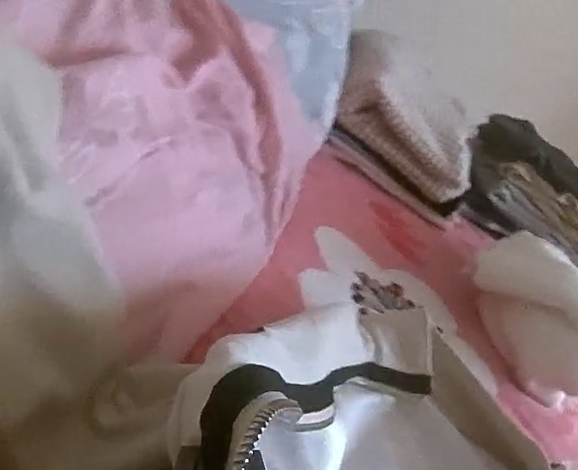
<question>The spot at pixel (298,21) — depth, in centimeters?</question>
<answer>63.7cm</answer>
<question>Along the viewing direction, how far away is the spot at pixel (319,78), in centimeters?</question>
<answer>68.1cm</answer>
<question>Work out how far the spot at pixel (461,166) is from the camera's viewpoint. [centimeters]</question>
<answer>89.5cm</answer>
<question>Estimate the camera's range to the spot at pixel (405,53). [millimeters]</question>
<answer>982mm</answer>
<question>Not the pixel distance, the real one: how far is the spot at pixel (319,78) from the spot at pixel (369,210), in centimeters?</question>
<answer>20.9cm</answer>
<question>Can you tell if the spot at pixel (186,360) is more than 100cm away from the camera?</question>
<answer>no</answer>
